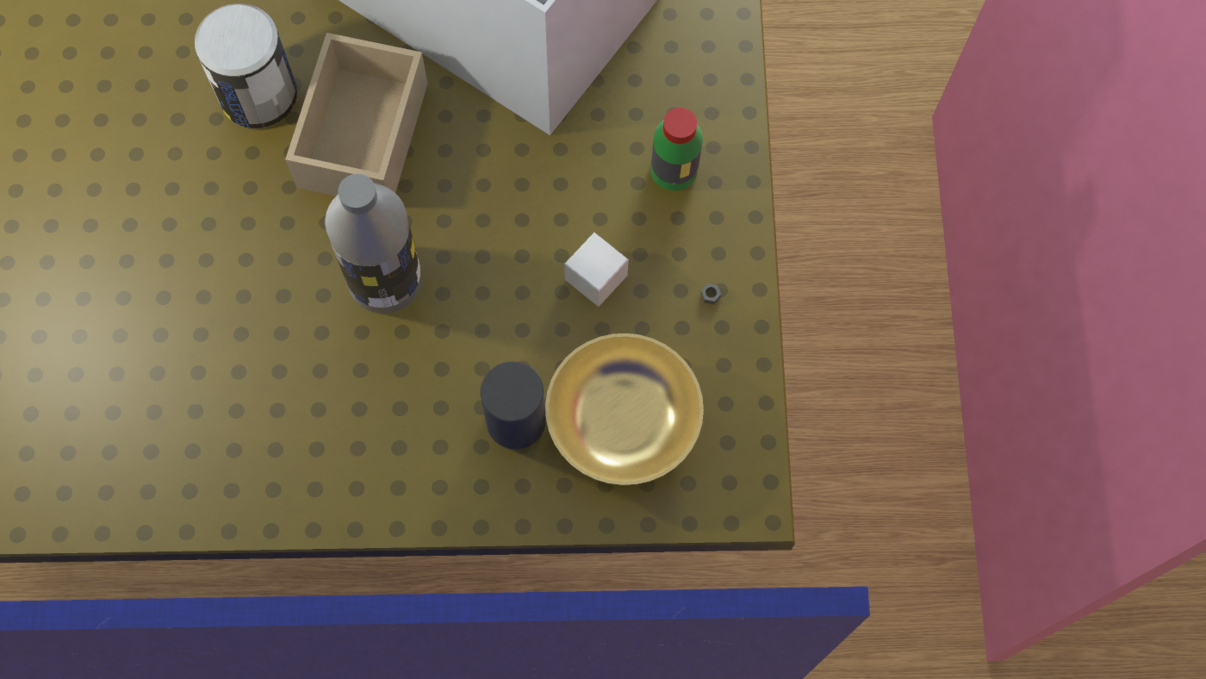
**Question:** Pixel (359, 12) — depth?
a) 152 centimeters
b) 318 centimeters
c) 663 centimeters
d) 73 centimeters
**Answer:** a)

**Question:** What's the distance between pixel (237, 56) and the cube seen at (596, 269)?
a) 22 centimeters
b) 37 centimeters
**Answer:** b)

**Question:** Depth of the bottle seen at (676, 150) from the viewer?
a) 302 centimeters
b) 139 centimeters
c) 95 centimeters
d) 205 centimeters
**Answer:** b)

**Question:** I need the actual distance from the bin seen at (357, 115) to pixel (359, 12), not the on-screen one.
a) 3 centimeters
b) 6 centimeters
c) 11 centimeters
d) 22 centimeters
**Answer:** c)

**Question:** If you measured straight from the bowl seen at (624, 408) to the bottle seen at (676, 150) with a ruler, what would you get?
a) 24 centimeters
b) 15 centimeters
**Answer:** a)

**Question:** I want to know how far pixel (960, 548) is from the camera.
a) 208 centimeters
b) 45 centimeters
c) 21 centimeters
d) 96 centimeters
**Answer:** a)

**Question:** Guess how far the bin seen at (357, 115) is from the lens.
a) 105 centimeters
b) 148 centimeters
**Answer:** b)

